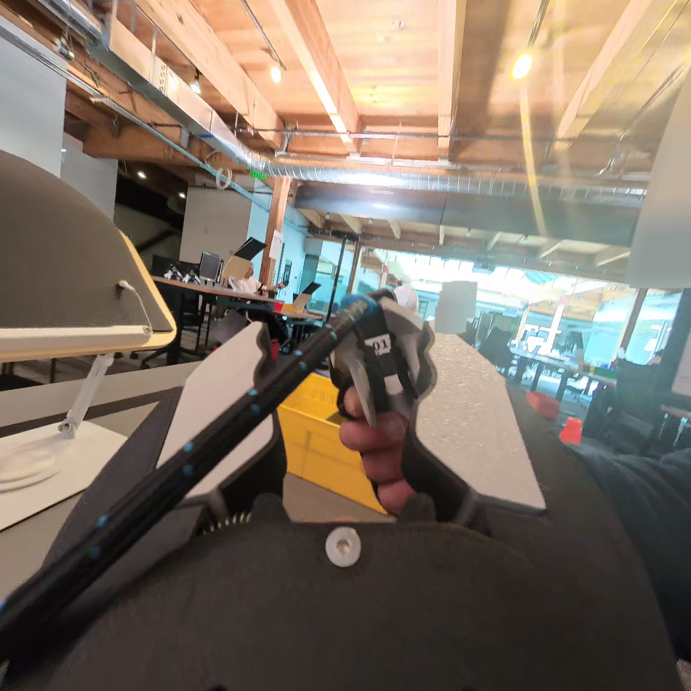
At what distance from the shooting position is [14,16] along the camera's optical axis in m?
2.709

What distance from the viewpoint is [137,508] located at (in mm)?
54

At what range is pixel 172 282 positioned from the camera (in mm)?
2352

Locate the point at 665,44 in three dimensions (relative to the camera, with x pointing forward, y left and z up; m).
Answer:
(2.279, -2.519, 2.363)

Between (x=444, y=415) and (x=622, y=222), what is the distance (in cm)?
502.3

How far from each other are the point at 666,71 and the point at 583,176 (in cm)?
86.5

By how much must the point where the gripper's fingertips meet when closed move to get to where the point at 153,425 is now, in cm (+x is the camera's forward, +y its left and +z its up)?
(-6.7, 5.0, -3.1)

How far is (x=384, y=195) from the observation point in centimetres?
440.7

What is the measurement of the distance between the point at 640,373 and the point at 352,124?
4.016 meters

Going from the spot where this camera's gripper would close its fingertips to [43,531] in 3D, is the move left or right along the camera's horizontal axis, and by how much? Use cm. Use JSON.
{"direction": "left", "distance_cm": 28.5}

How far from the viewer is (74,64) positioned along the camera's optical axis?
10.570 feet

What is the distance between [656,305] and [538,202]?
3076mm

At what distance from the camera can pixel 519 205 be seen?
385.2 centimetres

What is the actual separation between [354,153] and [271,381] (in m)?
4.909

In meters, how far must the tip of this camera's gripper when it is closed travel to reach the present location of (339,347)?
0.024

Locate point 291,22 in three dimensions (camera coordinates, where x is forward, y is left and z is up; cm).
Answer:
(234.1, 43.4, 261.1)

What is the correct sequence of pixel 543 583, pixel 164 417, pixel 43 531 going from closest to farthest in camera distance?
1. pixel 543 583
2. pixel 164 417
3. pixel 43 531

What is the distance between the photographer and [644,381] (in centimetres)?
198.9

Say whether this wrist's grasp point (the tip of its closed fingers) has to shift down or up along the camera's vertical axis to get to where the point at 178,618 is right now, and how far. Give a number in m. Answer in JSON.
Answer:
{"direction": "down", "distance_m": 0.049}

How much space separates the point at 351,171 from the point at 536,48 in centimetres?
211.2

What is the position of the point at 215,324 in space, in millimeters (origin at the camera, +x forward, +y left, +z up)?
(4209, 1894, 311)

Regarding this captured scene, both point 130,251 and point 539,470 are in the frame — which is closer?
point 539,470

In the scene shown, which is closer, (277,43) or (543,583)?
(543,583)

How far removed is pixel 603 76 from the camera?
226.4 centimetres

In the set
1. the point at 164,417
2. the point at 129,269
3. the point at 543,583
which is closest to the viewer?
the point at 543,583

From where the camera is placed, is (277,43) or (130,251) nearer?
(130,251)

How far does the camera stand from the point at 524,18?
2.309 m
